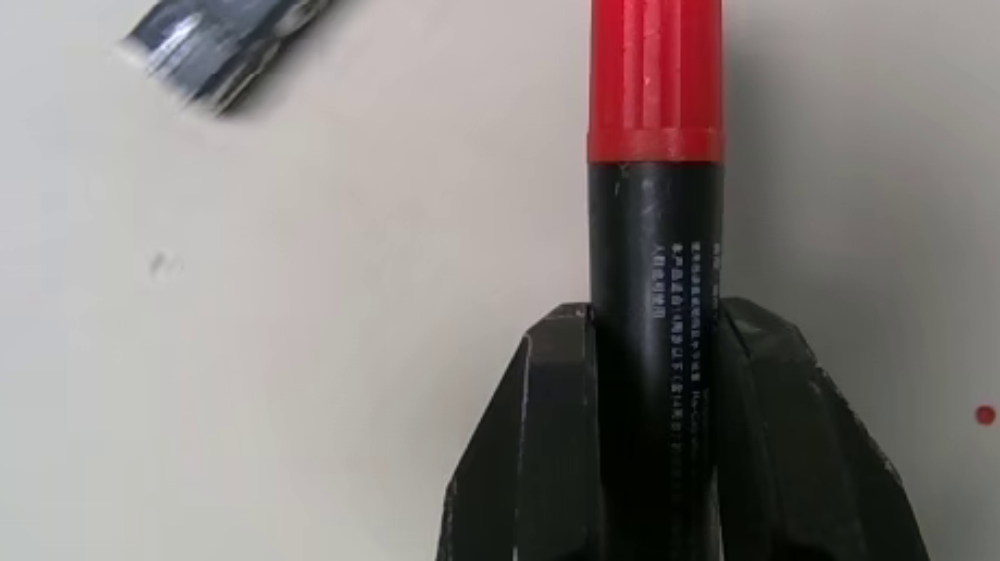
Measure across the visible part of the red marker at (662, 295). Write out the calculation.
Actual span ≈ 1.6 cm
Opposite edges: (592, 295), (716, 295)
Span in the image = 716 - 592 = 124 px
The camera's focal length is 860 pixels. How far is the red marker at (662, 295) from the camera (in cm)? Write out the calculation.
Distance from the camera = focal length × actual span / span in the image = 860 × 1.6 / 124 = 11.1 cm
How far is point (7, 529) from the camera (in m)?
0.153
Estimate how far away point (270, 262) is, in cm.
15.6
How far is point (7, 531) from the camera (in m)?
0.153
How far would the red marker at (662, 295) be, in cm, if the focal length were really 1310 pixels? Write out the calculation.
Distance from the camera = focal length × actual span / span in the image = 1310 × 1.6 / 124 = 16.9 cm
